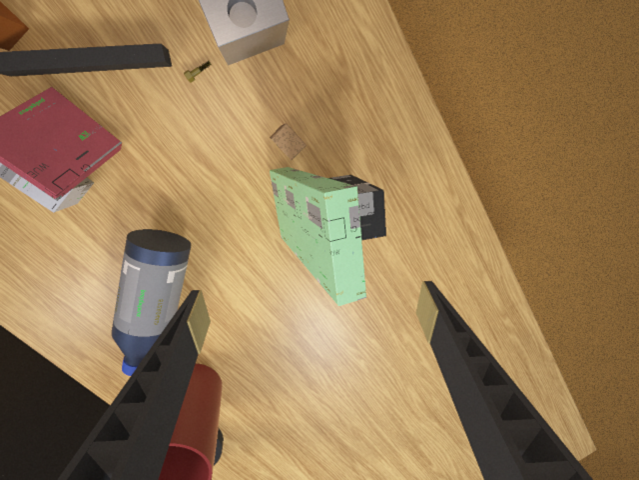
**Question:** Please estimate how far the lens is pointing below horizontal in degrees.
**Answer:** 69

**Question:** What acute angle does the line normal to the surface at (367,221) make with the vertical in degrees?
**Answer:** 0

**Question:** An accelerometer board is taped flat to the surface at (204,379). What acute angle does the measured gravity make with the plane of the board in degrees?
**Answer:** 3

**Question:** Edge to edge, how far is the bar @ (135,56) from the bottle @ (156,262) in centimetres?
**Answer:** 15

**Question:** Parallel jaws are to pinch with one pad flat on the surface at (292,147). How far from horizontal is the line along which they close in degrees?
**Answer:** 90

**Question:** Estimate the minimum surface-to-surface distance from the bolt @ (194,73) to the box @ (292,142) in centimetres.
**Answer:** 9

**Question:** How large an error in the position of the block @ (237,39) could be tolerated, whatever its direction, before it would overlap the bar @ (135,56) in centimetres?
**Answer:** 5

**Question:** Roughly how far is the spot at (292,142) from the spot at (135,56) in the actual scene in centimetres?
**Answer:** 17

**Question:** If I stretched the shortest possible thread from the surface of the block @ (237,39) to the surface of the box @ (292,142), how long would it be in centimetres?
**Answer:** 7

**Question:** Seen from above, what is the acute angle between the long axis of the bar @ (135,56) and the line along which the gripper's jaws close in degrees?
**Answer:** 3

